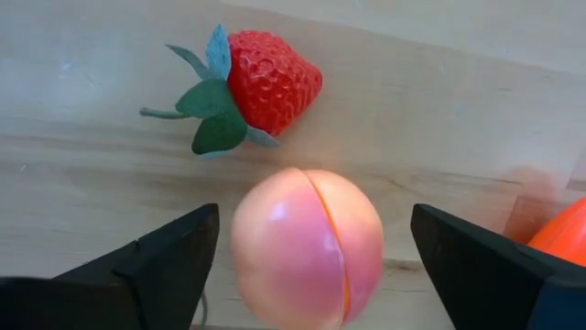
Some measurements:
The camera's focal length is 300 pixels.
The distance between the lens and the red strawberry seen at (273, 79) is 77 millimeters.
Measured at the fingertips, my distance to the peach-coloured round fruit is 25 millimeters.
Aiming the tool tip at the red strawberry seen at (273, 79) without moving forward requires 16 millimeters to the left and 51 millimeters up.
